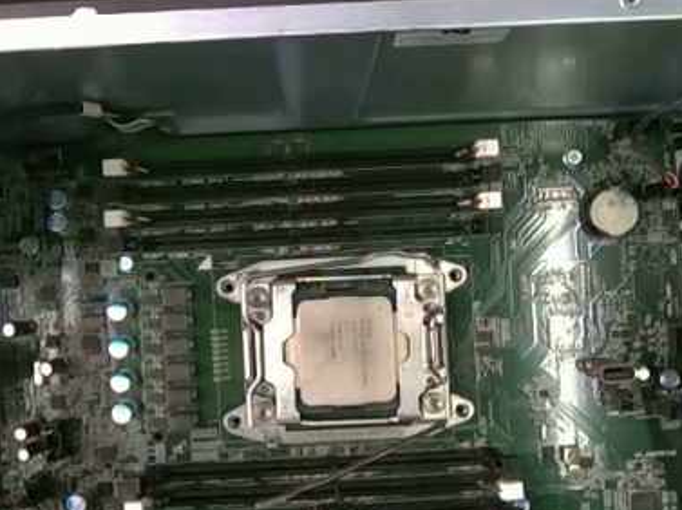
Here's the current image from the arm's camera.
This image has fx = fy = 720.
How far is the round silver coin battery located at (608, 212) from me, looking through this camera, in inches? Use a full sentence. The round silver coin battery located at (608, 212) sits 11.5 in from the camera.
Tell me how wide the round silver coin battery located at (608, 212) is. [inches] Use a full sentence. The round silver coin battery located at (608, 212) measures 0.9 in across.
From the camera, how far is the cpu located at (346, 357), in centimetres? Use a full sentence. The cpu located at (346, 357) lies at roughly 28.9 cm from the camera.
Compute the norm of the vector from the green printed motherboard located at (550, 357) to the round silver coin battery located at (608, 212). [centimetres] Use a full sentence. The round silver coin battery located at (608, 212) lies at a distance from the green printed motherboard located at (550, 357) of about 6.4 cm.
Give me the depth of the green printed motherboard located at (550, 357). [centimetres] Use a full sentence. The green printed motherboard located at (550, 357) appears at a camera distance of 29.8 cm.
